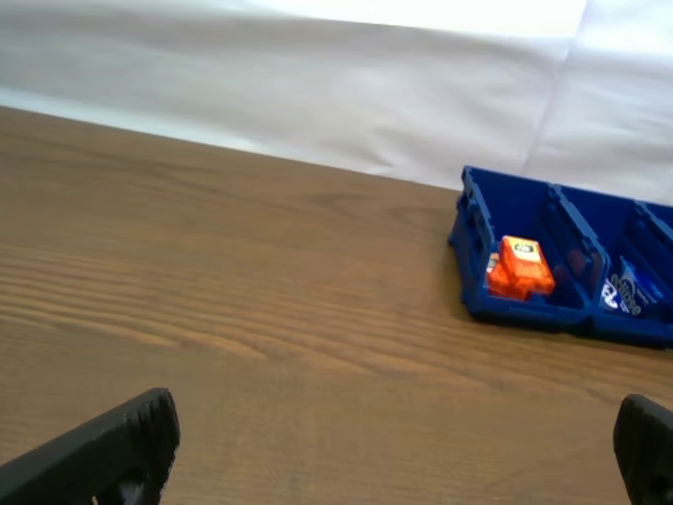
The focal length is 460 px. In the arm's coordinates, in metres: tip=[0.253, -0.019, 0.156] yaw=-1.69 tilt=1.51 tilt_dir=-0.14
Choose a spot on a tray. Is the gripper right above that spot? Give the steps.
Tray: pixel (523, 312)
Going straight down, the gripper lands: below the image
Gap right in the image ≈ 0.131 m
Gap up in the image ≈ 0.245 m
Image right, in the arm's axes = (cos(yaw), sin(yaw)) = (cos(-1.69), sin(-1.69)) = (-0.119, -0.993)
Image up, in the arm's axes = (-sin(yaw), cos(yaw)) = (0.993, -0.119)
Move = gap right · image right + gap up · image up = 0.131 · (-0.119, -0.993) + 0.245 · (0.993, -0.119) = (0.228, -0.159) m
New position = tip + move = (0.253, -0.019) + (0.228, -0.159) = (0.481, -0.178) m
Length of the move = √(0.228² + (-0.159)²) = 0.278 m
Lined up (within 0.02 m)? 0.278 ≥ 0.02, so no
